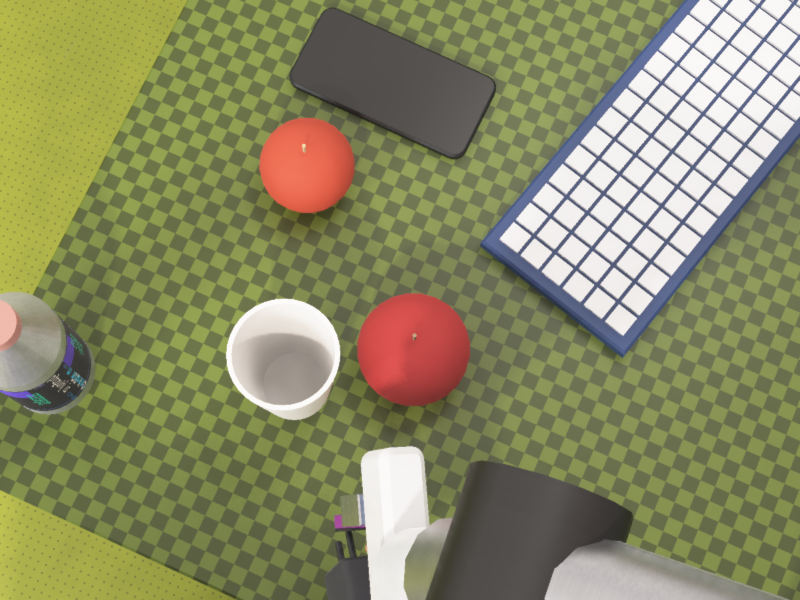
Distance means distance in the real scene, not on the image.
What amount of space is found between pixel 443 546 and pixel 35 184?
1.337 m

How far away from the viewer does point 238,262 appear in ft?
3.357

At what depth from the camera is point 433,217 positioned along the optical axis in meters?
1.032

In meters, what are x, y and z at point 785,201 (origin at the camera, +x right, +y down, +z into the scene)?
(0.283, -0.072, 1.036)

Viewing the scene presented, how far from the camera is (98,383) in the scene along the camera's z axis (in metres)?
1.002

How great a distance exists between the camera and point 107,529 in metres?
0.978

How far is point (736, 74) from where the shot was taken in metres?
1.045

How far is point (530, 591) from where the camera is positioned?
64.0 centimetres

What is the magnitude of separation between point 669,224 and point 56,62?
1.163 metres

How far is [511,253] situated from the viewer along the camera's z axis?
39.82 inches

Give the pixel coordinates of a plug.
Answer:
(348, 574)

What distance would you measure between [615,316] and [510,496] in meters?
0.366

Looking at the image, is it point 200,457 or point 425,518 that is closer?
point 425,518

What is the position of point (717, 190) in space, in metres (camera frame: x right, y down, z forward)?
(0.229, -0.079, 1.020)

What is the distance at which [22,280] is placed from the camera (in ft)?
6.097

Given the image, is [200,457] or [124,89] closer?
[200,457]

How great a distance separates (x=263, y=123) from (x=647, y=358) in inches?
12.97

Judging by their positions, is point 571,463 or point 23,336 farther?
point 571,463

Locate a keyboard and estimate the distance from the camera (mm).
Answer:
[659,166], 1028 mm
